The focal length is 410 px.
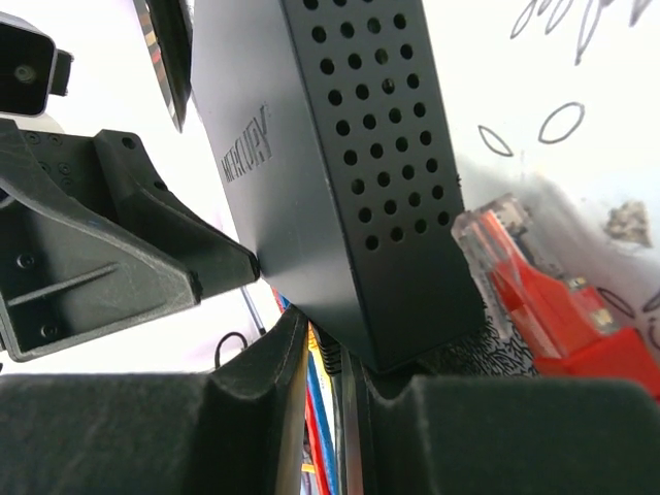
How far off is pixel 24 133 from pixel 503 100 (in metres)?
0.212

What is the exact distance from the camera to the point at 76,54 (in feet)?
1.499

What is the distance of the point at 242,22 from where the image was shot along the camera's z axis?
3.31 inches

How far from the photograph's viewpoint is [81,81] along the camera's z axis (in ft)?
1.547

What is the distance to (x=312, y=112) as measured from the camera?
0.063 metres

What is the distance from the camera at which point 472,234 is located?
2.49 inches

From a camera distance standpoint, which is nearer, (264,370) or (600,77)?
(600,77)

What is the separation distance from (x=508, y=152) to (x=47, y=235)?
174mm

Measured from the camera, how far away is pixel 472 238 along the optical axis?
63 millimetres

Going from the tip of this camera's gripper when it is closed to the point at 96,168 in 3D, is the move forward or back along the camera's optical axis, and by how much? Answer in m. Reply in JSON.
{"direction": "forward", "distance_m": 0.060}

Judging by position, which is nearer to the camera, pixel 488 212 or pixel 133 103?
pixel 488 212

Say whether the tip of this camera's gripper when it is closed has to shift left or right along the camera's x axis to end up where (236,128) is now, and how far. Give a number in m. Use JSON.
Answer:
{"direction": "left", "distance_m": 0.027}

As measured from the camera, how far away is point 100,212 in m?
0.203

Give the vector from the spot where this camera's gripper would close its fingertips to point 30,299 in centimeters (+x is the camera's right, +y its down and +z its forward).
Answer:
(-11.8, 0.0, 1.0)

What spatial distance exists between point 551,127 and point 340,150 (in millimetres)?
30

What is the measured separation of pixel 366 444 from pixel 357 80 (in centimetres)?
5.4

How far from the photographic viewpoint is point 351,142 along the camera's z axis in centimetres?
6.6

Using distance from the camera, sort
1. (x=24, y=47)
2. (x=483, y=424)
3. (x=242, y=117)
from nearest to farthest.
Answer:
(x=483, y=424) → (x=242, y=117) → (x=24, y=47)

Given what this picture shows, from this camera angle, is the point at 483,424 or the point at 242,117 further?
the point at 242,117

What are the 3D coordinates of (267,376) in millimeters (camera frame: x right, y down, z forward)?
(-12, 23, 76)

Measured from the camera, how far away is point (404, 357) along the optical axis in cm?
7.5

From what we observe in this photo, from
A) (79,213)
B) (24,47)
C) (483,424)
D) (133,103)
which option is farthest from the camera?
(133,103)

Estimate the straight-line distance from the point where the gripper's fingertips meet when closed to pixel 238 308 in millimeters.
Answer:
658

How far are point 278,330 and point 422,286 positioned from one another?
47 millimetres

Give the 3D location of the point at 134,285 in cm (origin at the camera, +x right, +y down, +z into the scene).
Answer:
(-7.3, 1.2, 14.9)

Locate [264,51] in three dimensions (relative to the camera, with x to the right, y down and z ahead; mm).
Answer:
(-12, -37, 75)
